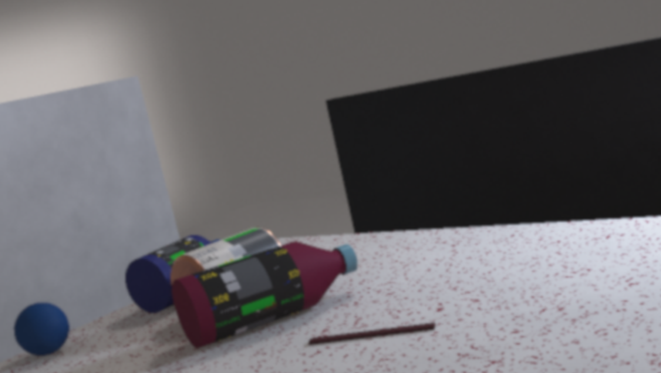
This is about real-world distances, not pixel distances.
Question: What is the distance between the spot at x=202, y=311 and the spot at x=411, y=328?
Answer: around 196 mm

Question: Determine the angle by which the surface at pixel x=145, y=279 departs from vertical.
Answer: around 0°

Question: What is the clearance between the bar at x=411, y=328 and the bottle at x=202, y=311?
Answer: around 74 mm

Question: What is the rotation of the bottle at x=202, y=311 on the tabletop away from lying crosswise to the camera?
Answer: around 28°

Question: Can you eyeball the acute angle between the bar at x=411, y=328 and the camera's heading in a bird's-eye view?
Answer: around 74°

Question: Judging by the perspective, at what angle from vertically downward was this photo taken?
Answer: around 82°

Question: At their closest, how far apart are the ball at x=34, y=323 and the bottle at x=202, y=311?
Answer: around 142 mm

